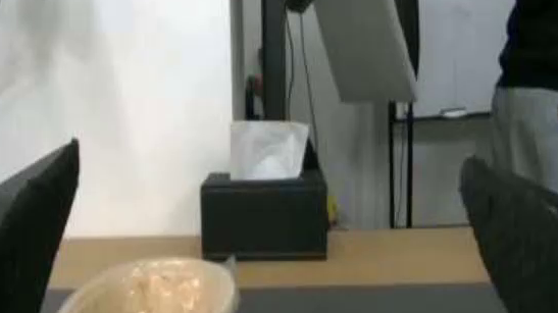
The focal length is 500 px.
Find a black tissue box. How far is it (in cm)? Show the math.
Pixel: (252, 220)
Opposite edges: (202, 216), (326, 214)
Size in the image = √((326 - 202)² + (216 - 214)²) = 124 px
Physical size ≈ 19.4 cm
Depth = focal length × physical size / size in the image = 500 × 19.4 / 124 = 78.2 cm
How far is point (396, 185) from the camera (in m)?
2.850
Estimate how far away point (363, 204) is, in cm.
298.5
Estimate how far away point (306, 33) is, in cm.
292.9
